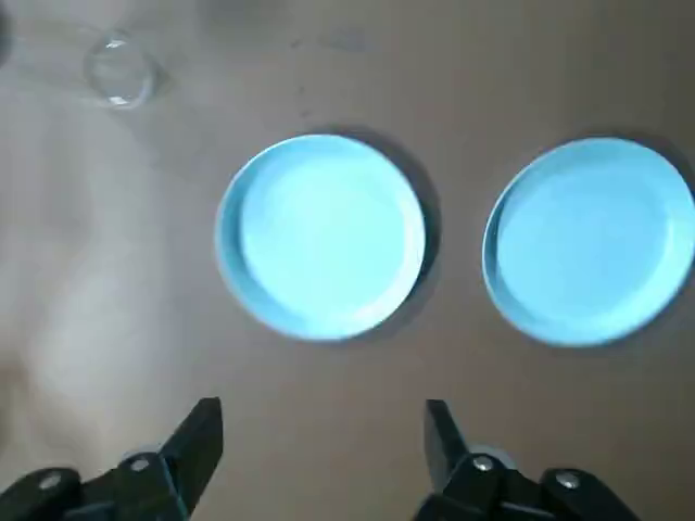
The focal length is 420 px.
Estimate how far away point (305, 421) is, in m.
0.441
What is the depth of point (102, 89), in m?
0.368
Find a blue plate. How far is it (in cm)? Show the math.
Position in the image: (319, 227)
Opposite edges: (247, 164), (393, 310)
Size in the image = sqrt((393 - 247)^2 + (310 - 164)^2) = 206 px
Real size ≈ 18.9 cm
Depth = focal length * real size / size in the image = 420 * 18.9 / 206 = 38.5 cm
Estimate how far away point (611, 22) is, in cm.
34.2
